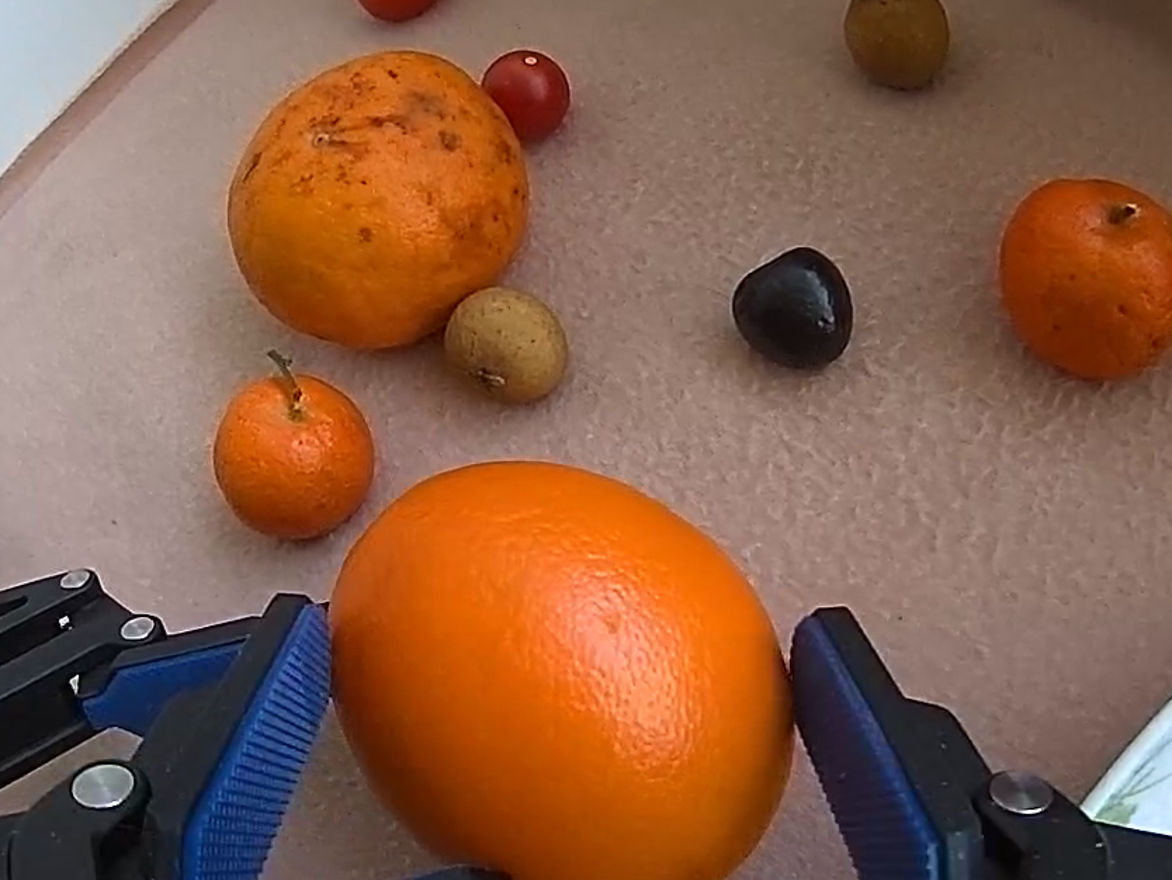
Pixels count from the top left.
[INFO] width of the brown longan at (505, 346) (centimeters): 2.8
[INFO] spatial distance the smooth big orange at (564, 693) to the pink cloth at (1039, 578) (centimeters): 9.7
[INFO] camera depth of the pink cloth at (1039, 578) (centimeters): 14.0
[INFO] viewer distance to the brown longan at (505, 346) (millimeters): 182
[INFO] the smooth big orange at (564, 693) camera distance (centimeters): 9.9
